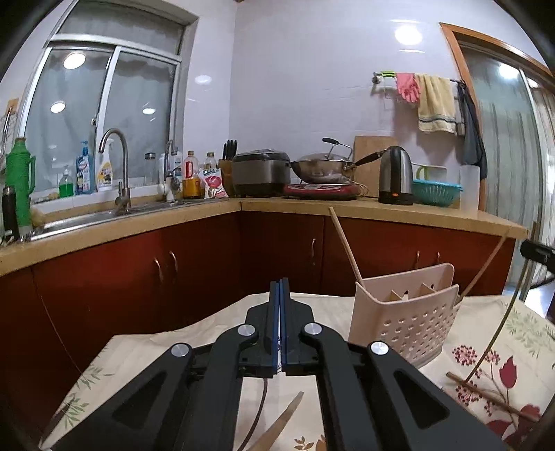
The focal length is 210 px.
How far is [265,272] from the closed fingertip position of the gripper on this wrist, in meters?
0.77

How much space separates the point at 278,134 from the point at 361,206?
94.2 centimetres

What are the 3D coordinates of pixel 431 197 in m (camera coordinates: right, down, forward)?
(0.674, -0.157, 0.755)

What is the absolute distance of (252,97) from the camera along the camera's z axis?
1.36 m

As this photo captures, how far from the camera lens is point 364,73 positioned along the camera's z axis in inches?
37.48

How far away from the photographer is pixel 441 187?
2.268 ft

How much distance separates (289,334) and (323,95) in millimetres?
1405

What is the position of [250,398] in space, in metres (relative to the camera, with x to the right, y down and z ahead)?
(-0.036, 0.216, 0.213)

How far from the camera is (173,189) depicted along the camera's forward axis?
1.03 meters

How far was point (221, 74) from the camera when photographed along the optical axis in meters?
1.32

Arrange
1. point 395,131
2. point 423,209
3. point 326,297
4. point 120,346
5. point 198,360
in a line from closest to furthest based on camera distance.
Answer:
point 198,360
point 120,346
point 326,297
point 423,209
point 395,131

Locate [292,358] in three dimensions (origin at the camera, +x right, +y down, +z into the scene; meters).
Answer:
(0.005, 0.046, 0.069)

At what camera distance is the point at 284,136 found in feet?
4.30

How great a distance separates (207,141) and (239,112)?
1.181 ft

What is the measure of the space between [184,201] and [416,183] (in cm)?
111.2

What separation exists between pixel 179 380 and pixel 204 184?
3.548 feet

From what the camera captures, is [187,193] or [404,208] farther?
[187,193]

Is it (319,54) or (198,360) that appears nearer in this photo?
(198,360)

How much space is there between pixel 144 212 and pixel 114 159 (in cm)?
59.2

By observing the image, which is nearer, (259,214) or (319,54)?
(259,214)

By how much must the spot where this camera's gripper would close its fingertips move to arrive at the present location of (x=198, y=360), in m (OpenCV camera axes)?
(-0.031, 0.014, -0.064)

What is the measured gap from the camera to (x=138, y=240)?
0.49m

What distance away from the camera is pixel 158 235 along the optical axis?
21.41 inches

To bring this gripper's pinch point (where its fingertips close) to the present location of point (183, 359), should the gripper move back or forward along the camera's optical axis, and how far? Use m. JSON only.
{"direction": "back", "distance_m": 0.071}

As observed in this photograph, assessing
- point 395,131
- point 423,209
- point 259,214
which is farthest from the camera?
point 395,131

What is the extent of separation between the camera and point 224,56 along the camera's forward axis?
1279 mm

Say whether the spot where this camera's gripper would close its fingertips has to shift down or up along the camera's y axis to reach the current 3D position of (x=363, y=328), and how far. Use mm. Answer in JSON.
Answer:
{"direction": "down", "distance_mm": 76}
